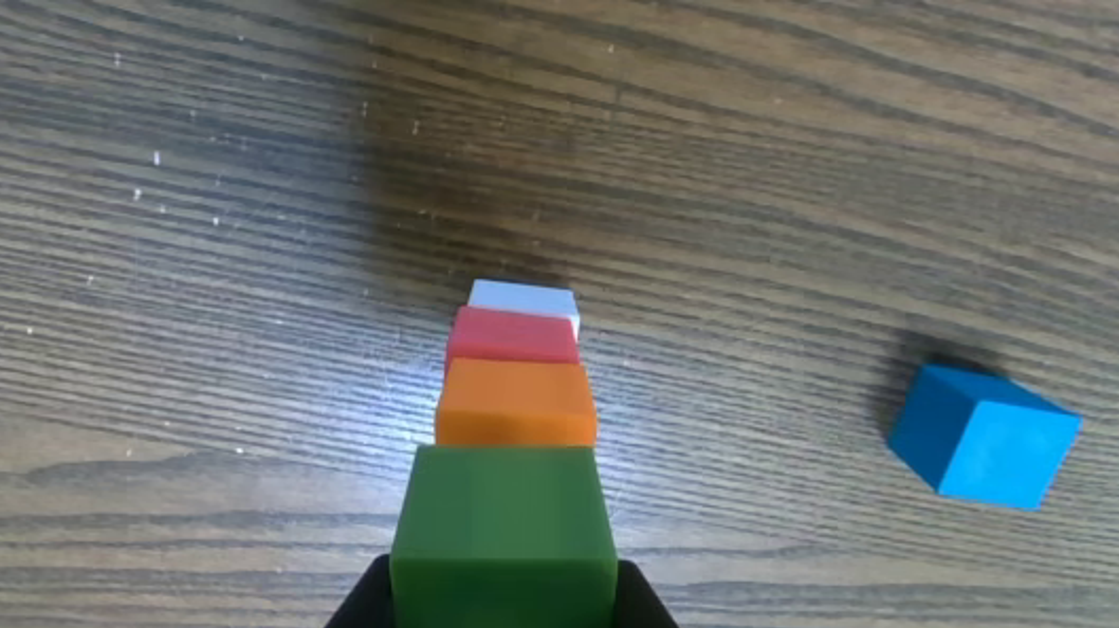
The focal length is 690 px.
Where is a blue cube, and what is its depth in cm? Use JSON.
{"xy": [980, 436], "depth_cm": 16.4}
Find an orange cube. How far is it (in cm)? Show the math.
Pixel: (515, 402)
Opposite edges: (441, 401), (593, 401)
Apparent size = 593 − 441 = 152 px
True size ≈ 2.6 cm
Depth = focal length × true size ÷ apparent size = 690 × 2.6 ÷ 152 = 11.8 cm
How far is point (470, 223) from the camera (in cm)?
17.6
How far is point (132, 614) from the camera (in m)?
0.221
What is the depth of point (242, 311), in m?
0.186
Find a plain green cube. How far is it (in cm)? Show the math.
Pixel: (502, 550)
Opposite edges: (392, 581), (614, 581)
Apparent size = 614 − 392 = 222 px
True size ≈ 2.7 cm
Depth = focal length × true size ÷ apparent size = 690 × 2.7 ÷ 222 = 8.4 cm
